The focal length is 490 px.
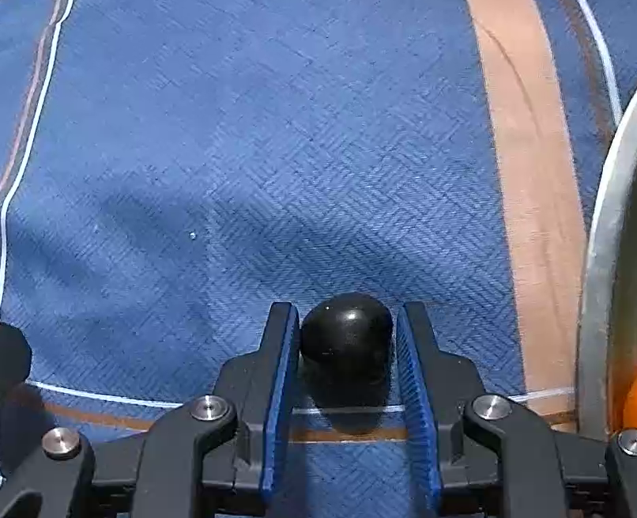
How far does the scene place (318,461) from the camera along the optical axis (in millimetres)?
133

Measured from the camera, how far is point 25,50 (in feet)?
0.67

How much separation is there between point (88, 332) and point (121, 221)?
1.65 inches

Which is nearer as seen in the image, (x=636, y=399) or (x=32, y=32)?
(x=636, y=399)

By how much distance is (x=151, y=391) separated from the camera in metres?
0.15

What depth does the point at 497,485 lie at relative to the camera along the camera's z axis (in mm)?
68

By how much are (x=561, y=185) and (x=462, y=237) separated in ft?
0.12

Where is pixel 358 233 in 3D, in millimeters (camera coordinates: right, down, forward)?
(12, -7, 143)

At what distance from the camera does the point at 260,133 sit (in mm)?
159

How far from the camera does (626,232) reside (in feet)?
0.34

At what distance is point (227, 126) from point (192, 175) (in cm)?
2.1

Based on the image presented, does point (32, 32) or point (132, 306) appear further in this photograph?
point (32, 32)

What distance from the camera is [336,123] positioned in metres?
0.15

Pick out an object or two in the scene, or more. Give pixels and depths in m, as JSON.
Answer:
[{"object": "steel bowl", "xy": [605, 202], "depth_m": 0.102}, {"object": "black plum", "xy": [346, 348], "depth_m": 0.121}]

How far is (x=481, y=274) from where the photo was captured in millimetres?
133

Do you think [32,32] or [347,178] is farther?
[32,32]

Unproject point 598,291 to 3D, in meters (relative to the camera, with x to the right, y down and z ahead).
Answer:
(0.064, 0.009, 0.098)

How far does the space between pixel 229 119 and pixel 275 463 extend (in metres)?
0.12
